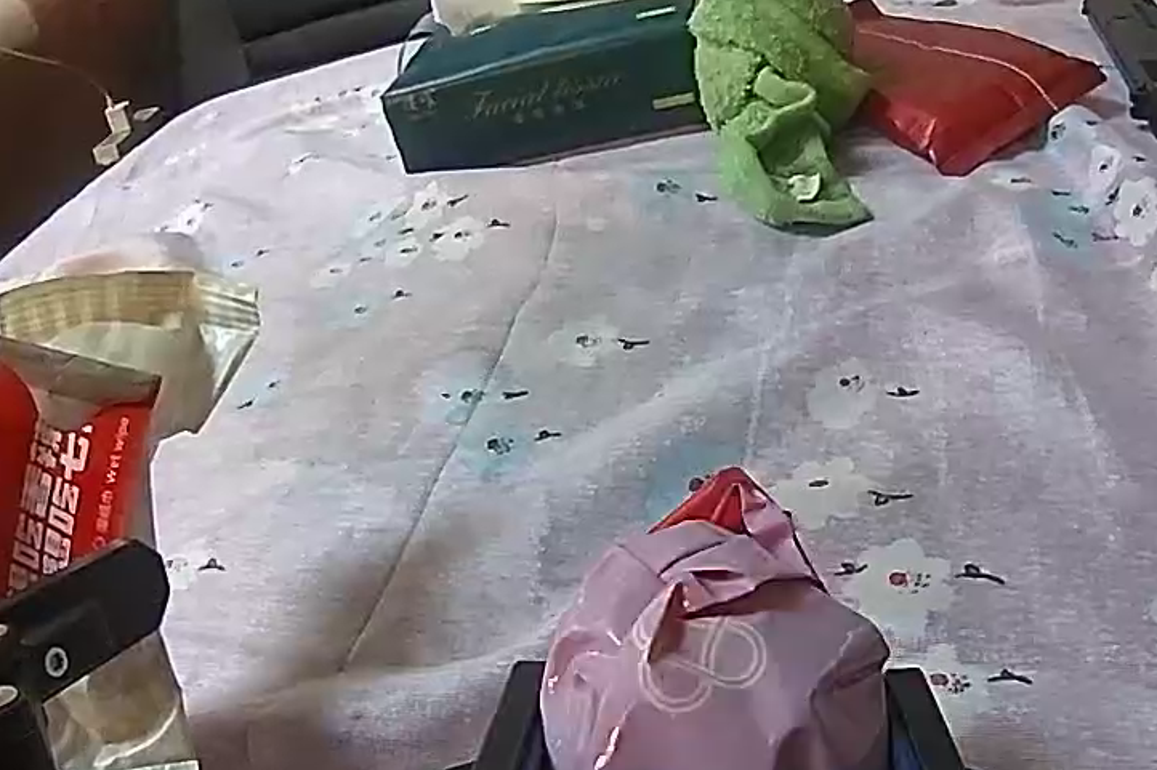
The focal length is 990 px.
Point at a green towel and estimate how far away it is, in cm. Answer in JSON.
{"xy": [776, 79], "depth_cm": 34.3}
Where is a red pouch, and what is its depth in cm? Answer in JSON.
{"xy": [954, 93], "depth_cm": 35.1}
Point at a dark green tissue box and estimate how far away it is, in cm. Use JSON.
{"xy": [598, 71], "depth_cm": 39.1}
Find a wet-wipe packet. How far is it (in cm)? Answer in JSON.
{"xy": [713, 700], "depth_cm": 9.8}
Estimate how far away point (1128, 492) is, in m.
0.205
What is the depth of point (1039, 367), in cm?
24.2
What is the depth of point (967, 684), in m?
0.179
